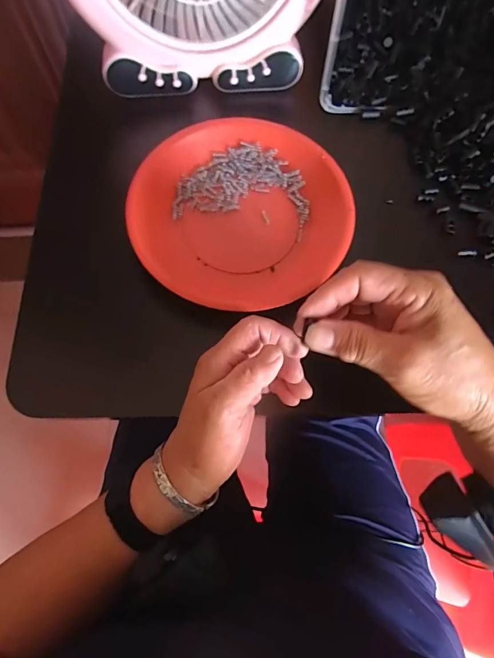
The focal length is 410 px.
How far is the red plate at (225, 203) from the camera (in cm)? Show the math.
Endpoints: (125, 214), (355, 214)
Actual span ≈ 20.9 cm
Span in pixels = 355 − 125 = 230 px
Depth = focal length × actual span ÷ span in pixels = 410 × 20.9 ÷ 230 = 37.3 cm
